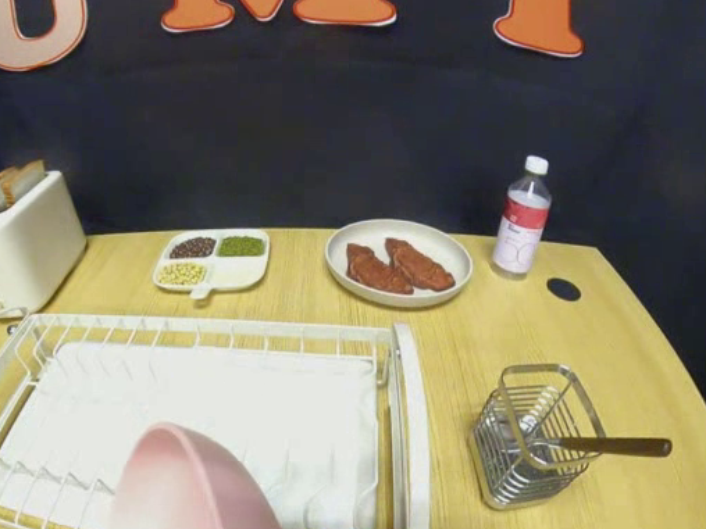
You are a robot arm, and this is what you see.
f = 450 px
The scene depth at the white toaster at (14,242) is 43cm.
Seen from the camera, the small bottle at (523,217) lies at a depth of 55cm.
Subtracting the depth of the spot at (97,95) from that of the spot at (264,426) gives -26cm.
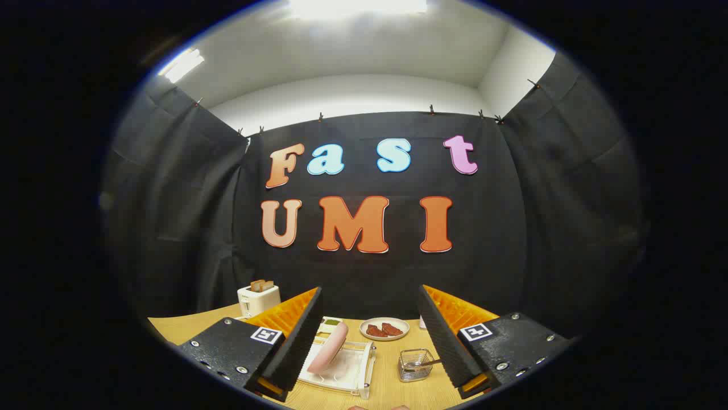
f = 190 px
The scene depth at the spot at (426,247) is 79cm.
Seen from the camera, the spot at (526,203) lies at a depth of 72cm.
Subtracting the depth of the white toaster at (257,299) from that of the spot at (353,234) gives 32cm.
